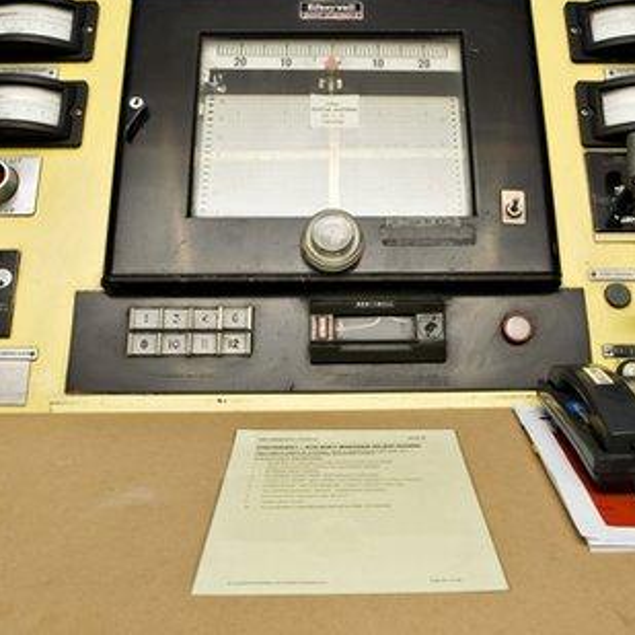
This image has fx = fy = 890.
### I'd like the distance from the camera to the switch panel at pixel column 190, row 331. Answer in centimetres.
92.8 cm

### From where this photo was taken, how far away is the black rectangular frame at pixel column 276, row 241? Answer in centimetres.
95.4 cm

### Does the spot at column 399, row 301 lie beyond 50 cm of the camera? (Y/N)
Y

### I want to know how far the spot at column 510, row 60 is from the camera. Answer in centimetres.
103.8 cm

### What depth would a depth sensor at the camera report for the spot at column 188, row 342? Answer in centimetres.
92.3 cm

### Tell me if the spot at column 623, row 434 is nearer to the camera than 200 cm. (Y/N)
Y

